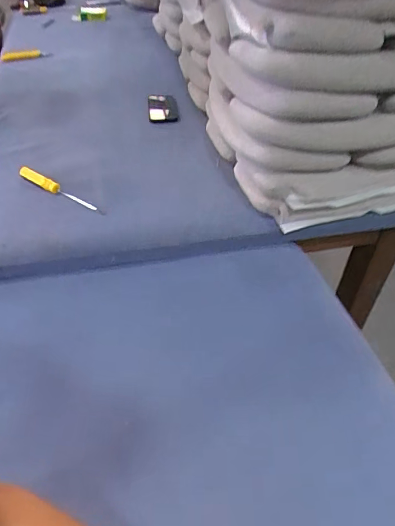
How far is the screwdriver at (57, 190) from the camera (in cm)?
97.2
